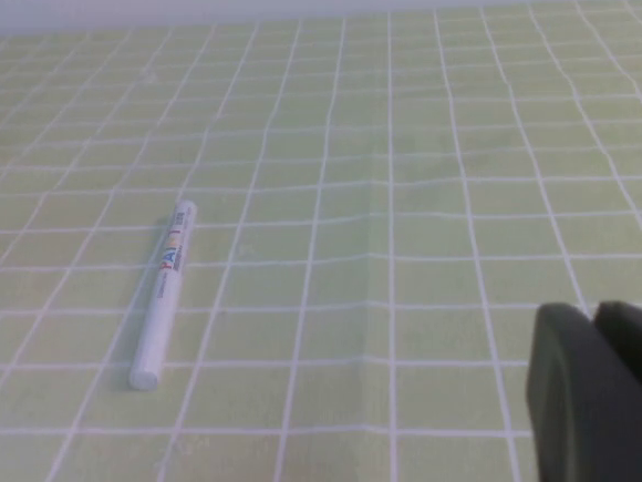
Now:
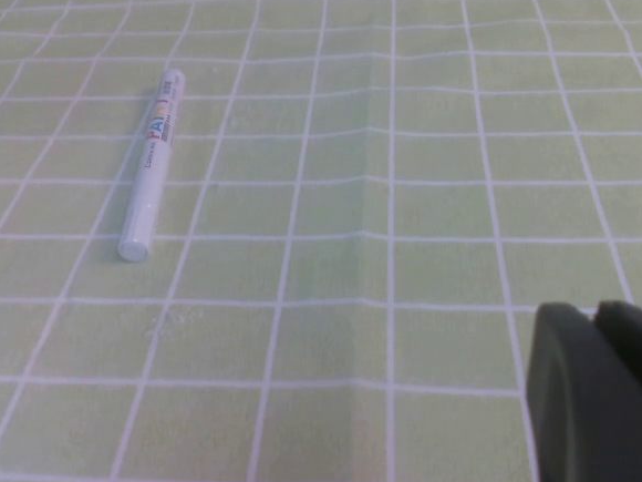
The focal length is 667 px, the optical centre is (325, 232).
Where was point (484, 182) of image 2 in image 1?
[480, 305]
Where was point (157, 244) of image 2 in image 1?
[167, 371]
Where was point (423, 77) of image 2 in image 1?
[419, 202]
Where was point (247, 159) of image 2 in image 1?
[254, 284]
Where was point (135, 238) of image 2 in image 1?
[146, 368]
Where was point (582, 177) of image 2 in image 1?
[575, 299]
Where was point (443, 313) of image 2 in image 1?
[445, 439]
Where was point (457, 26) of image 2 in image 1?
[450, 154]
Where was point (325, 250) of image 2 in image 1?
[329, 376]
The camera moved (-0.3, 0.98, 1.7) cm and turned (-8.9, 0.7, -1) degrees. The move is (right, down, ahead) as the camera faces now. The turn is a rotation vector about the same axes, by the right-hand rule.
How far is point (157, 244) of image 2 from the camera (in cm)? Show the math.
In image 1: (167, 371)
Lens distortion: small
Without the rotation = (167, 371) rotated by (8.9, -0.7, 1) degrees = (160, 263)
Parallax in y = 263 - 244 = 19 px
Pixels from centre = 263 - 232 = 31 px
Depth = (focal length · move down - pixels from centre · move ahead) / parallax = (667 · 0.98 - 31 · 1.7) / 19 = (653.66 - 52.7) / 19 = 600.96 / 19 = 31.6 cm
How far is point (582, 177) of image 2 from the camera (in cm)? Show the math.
In image 1: (575, 299)
Lens distortion: small
Without the rotation = (575, 299) rotated by (8.9, -0.7, 1) degrees = (564, 199)
Parallax in y = 199 - 177 = 22 px
Pixels from centre = 199 - 232 = -33 px
Depth = (focal length · move down - pixels from centre · move ahead) / parallax = (667 · 0.98 - (-33) · 1.7) / 22 = (653.66 - (-56.1)) / 22 = 709.76 / 22 = 32.3 cm
